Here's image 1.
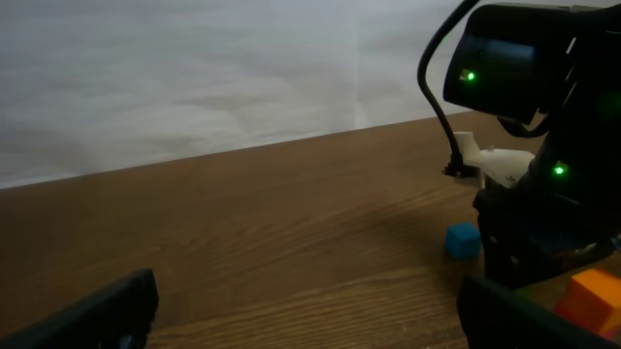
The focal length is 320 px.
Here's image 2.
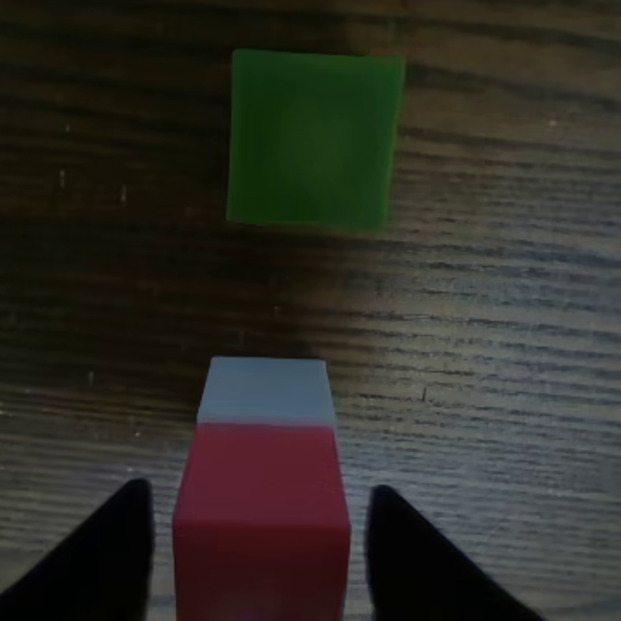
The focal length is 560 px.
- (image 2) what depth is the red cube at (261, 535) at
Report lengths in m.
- The distance between the lens and the red cube at (261, 535) is 0.079 meters.
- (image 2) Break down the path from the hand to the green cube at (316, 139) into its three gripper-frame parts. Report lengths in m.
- The TCP reaches the green cube at (316, 139) after a tool-frame translation of 0.009 meters right, 0.060 meters up and 0.021 meters forward.
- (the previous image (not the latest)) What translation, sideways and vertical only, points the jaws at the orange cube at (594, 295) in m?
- To center the orange cube at (594, 295) on the tool axis, the gripper moves 0.199 meters right and 0.100 meters down.
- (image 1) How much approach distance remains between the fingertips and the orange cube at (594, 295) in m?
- In the gripper's forward direction, the gap from the tips to the orange cube at (594, 295) measures 0.101 meters.
